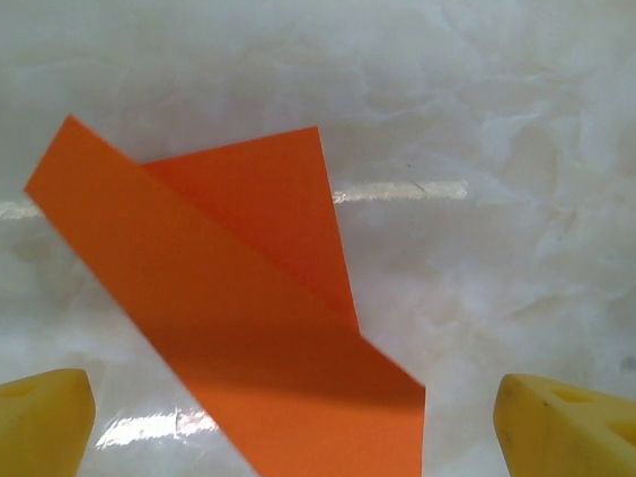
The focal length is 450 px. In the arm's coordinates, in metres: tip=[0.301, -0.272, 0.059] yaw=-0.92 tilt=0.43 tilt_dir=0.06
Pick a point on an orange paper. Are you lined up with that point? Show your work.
Orange paper: at (214, 245)
Where the gripper would land: (284, 374)
Gap right in the image ≈ -0.016 m
Gap up in the image ≈ 0.031 m
Image right, in the arm's axes = (cos(yaw), sin(yaw)) = (cos(-0.92), sin(-0.92)) = (0.606, -0.796)
Image up, in the arm's axes = (-sin(yaw), cos(yaw)) = (0.796, 0.606)
Move = gap right × image right + gap up × image up = -0.016 × (0.606, -0.796) + 0.031 × (0.796, 0.606) = (0.015, 0.032) m
Target = tip + move = (0.301, -0.272) + (0.015, 0.032) = (0.316, -0.240) m
Length of the move = √(0.015² + 0.032²) = 0.035 m
Lined up (within 0.02 m)? 0.035 ≥ 0.02, so no
